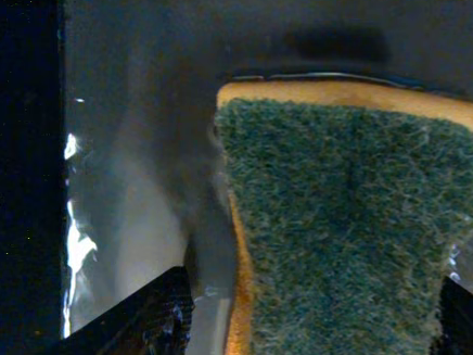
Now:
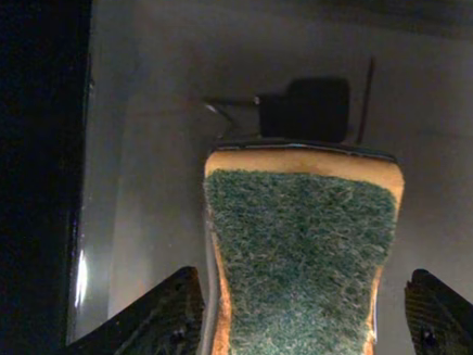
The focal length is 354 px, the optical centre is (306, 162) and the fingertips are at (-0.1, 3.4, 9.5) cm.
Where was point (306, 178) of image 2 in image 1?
[360, 114]
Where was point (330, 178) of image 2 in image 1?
[395, 114]
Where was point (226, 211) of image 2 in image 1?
[248, 158]
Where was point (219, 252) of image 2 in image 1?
[239, 216]
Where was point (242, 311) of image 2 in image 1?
[269, 295]
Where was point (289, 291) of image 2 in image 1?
[330, 268]
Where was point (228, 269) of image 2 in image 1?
[250, 240]
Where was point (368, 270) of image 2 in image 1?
[444, 248]
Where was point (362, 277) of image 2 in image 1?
[435, 256]
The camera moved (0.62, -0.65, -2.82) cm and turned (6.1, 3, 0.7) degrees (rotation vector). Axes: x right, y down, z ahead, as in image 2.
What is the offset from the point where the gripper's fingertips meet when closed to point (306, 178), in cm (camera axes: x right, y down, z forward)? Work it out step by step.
In image 1: (360, 114)
Lens distortion: small
Without the rotation = (360, 114) rotated by (-6.1, -3, -0.7) degrees = (340, 152)
Parallax in x = 340 - 306 = 34 px
Pixels from centre = 340 - 306 = 34 px
Depth = (focal length * move right - pixels from centre * move ahead) / parallax = (354 * 0.62 - 34 * (-2.82)) / 34 = (219.48 - (-95.88)) / 34 = 315.36 / 34 = 9.3 cm
Right of the camera = (x - centre x) * depth / focal length = (306 - 306) * 9.3 / 354 = 0.0 cm
Down from the camera = (y - centre y) * depth / focal length = (178 - 162) * 9.3 / 354 = 0.4 cm
Offset = (right, down, depth) - fingertips = (0.0, 0.4, 9.3) - (-0.1, 3.4, 9.5) = (0.1, -3.0, -0.2) cm
Would closing now pinch that exact spot? no
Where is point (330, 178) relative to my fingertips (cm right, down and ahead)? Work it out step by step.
In image 1: (395, 114)
Lens distortion: small
Without the rotation = (395, 114) rotated by (-6.1, -3, -0.7) degrees = (374, 151)
Parallax in x = 374 - 330 = 44 px
Pixels from centre = 374 - 306 = 68 px
Depth = (focal length * move right - pixels from centre * move ahead) / parallax = (354 * 0.62 - 68 * (-2.82)) / 44 = (219.48 - (-191.76)) / 44 = 411.24 / 44 = 9.3 cm
Right of the camera = (x - centre x) * depth / focal length = (330 - 306) * 9.3 / 354 = 0.6 cm
Down from the camera = (y - centre y) * depth / focal length = (178 - 162) * 9.3 / 354 = 0.4 cm
Offset = (right, down, depth) - fingertips = (0.6, 0.4, 9.3) - (-0.1, 3.4, 9.5) = (0.7, -3.0, -0.2) cm
Would closing now pinch that exact spot? no
